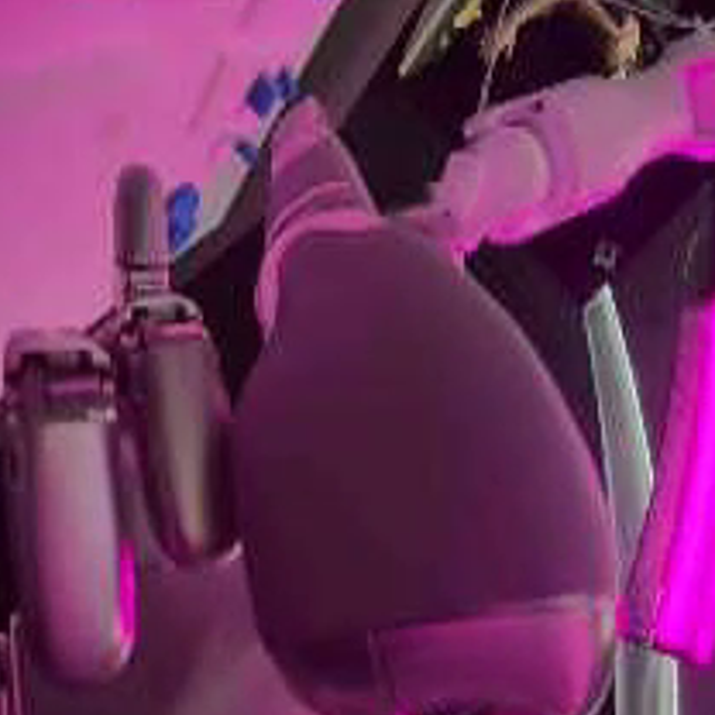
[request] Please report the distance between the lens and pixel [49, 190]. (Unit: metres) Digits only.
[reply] 0.167
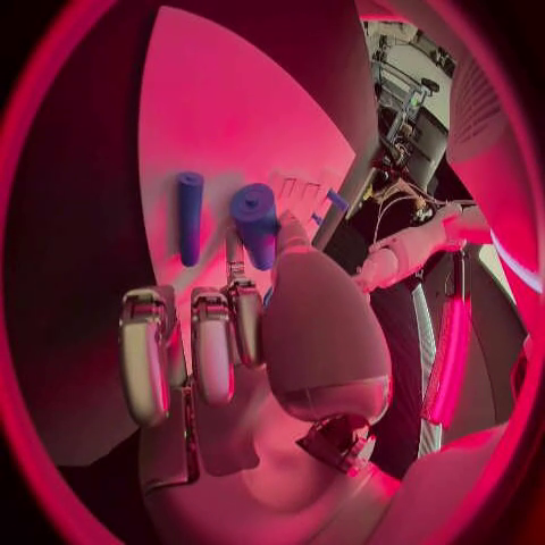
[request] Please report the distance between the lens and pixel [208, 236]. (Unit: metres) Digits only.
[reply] 0.115
